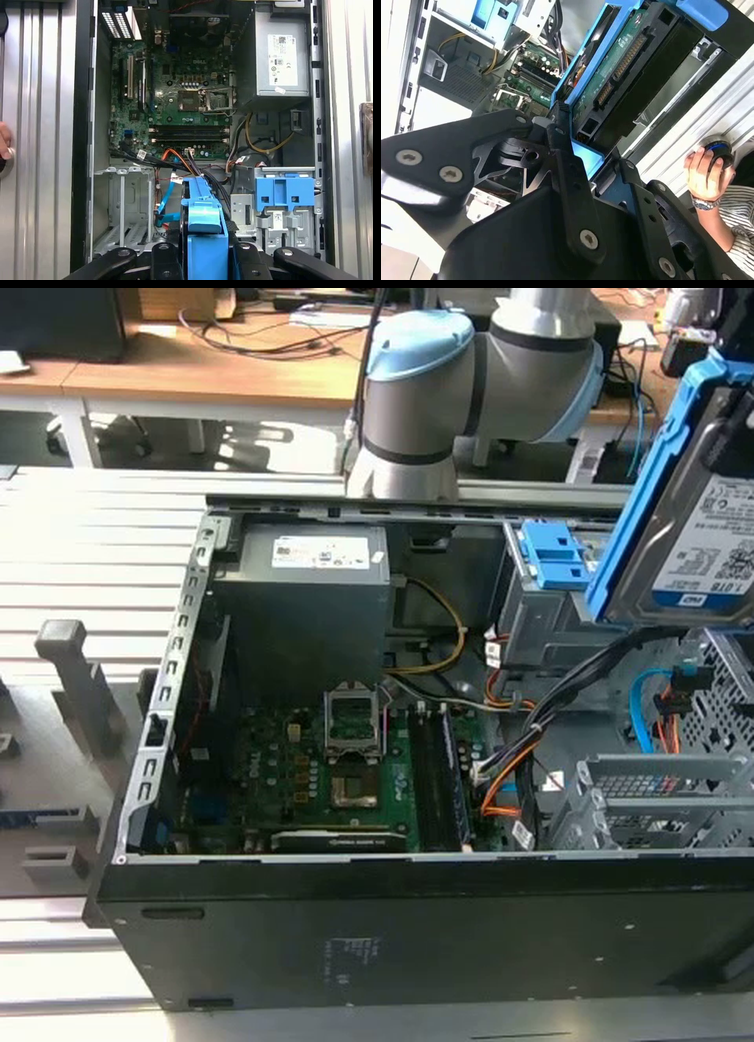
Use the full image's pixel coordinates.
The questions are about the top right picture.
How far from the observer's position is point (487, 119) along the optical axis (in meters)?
0.097

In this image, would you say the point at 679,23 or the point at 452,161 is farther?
the point at 679,23

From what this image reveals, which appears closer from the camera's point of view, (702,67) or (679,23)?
(679,23)

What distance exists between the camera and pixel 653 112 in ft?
1.156

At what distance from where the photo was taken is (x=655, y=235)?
0.077 metres

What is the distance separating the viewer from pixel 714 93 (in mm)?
474

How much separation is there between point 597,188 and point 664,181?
1.784 feet

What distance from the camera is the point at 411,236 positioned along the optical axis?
6.4cm

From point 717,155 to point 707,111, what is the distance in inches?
3.87

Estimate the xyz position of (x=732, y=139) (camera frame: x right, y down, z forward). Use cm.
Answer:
(38.5, 0.2, 52.9)

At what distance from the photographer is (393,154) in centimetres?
6.4

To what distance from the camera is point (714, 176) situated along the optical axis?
0.499m

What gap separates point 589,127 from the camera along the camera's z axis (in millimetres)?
131

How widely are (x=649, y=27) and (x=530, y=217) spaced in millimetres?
93

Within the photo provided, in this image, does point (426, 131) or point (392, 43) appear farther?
point (392, 43)

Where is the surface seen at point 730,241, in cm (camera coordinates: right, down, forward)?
(50.6, 31.7, 70.5)

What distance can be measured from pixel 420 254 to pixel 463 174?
0.024 meters
